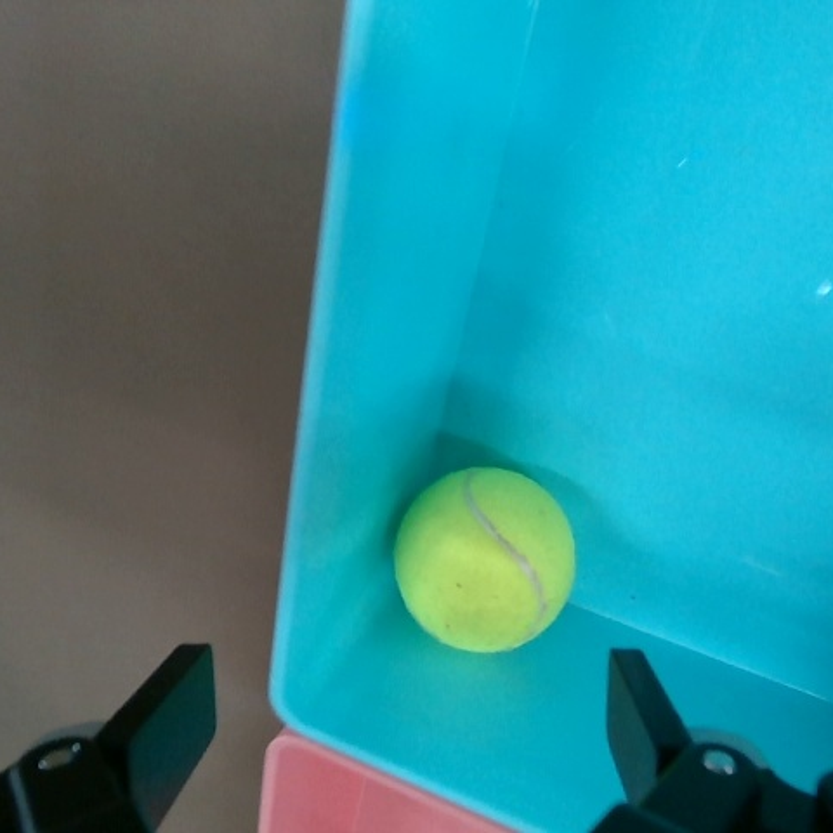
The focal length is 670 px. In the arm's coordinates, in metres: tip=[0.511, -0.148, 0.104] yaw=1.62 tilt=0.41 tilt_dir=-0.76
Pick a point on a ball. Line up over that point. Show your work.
Ball: at (485, 559)
Where the gripper would land: (489, 519)
Gap right in the image: about 0.000 m
Gap up in the image: about -0.012 m
Image right, in the arm's axes = (cos(yaw), sin(yaw)) = (cos(1.62), sin(1.62)) = (-0.049, 0.999)
Image up, in the arm's axes = (-sin(yaw), cos(yaw)) = (-0.999, -0.049)
Move = gap right * image right + gap up * image up = 0.000 * (-0.049, 0.999) + (-0.012) * (-0.999, -0.049) = (0.012, 0.001) m
New position = tip + move = (0.511, -0.148) + (0.012, 0.001) = (0.523, -0.147) m
Distance to move = sqrt(0.012^2 + 0.001^2) = 0.012 m
Already lined up (within 0.02 m)? 0.012 < 0.02, so yes
